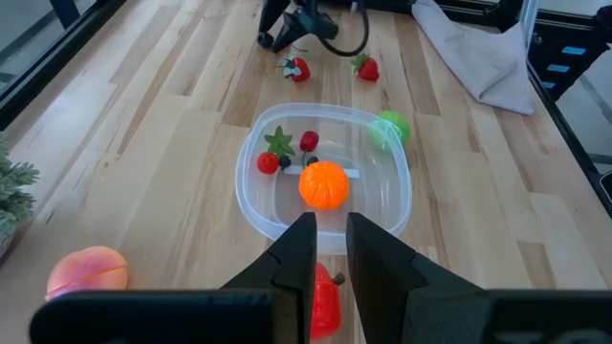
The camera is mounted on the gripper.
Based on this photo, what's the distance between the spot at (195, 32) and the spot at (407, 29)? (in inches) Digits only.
15.2

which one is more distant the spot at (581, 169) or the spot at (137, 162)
spot at (581, 169)

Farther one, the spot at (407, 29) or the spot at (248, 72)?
spot at (407, 29)

